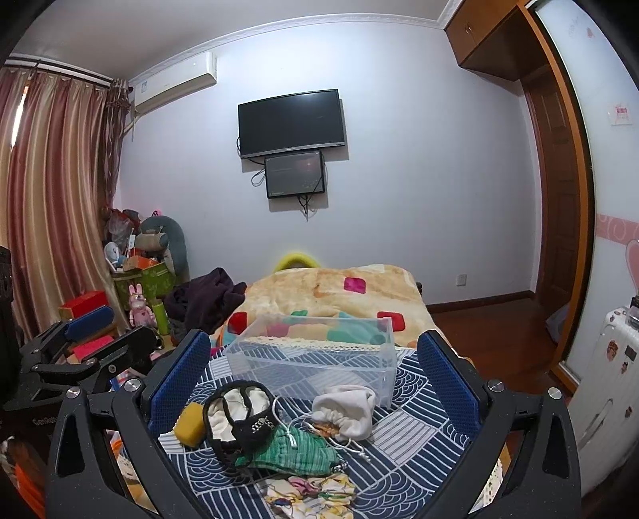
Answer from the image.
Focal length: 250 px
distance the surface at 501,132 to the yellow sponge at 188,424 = 237.6 centimetres
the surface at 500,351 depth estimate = 113.3 centimetres
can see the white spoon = nope
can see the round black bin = nope
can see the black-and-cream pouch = yep
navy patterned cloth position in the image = 403,435
